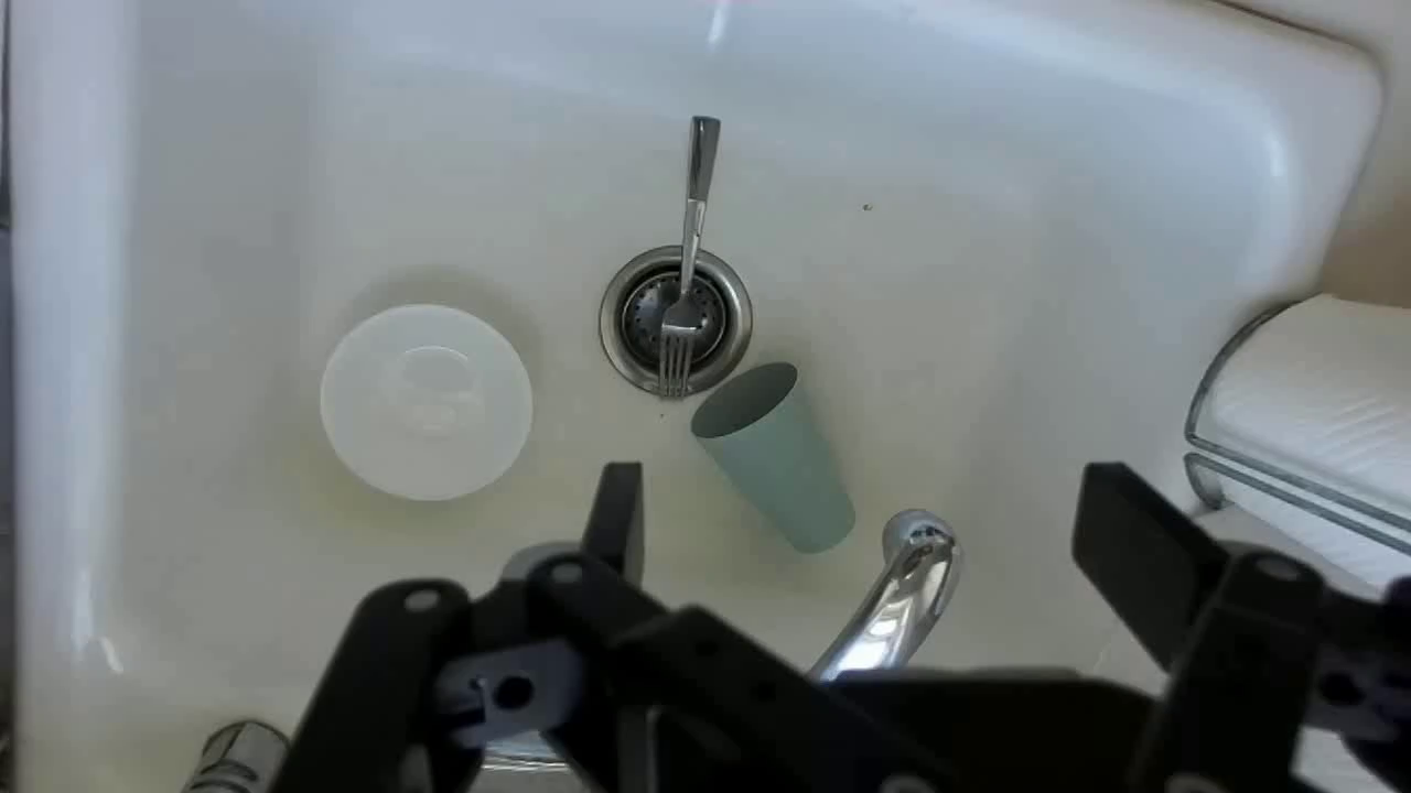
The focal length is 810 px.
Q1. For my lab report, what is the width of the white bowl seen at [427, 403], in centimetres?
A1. 14.2 centimetres

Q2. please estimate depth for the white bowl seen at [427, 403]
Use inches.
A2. 22.2 inches

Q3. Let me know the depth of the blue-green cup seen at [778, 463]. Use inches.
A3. 22.5 inches

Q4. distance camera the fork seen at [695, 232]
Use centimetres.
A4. 57.6 centimetres

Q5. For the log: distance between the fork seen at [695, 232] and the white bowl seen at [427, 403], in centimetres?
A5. 22.3 centimetres

